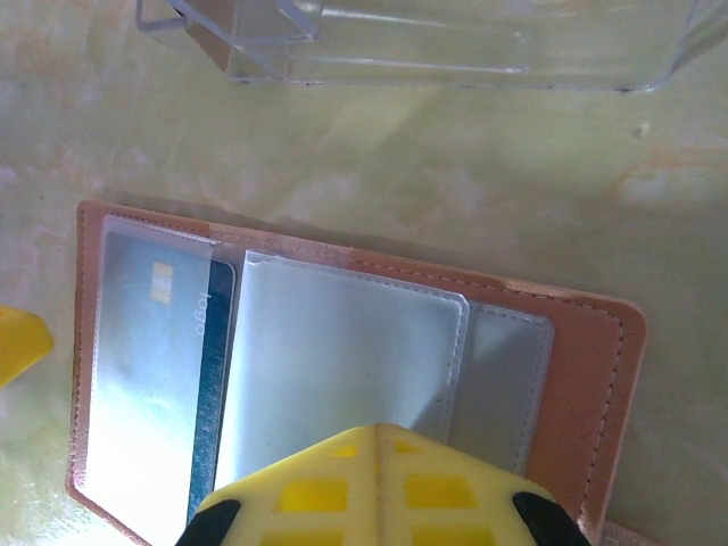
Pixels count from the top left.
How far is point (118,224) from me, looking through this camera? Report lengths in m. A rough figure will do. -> roughly 0.13 m
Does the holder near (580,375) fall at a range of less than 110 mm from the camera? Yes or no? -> yes
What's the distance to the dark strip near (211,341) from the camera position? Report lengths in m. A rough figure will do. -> roughly 0.12 m
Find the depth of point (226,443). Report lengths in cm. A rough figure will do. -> roughly 12 cm
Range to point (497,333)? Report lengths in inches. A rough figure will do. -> roughly 3 in
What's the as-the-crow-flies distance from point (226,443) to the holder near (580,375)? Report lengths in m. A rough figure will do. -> roughly 0.09 m
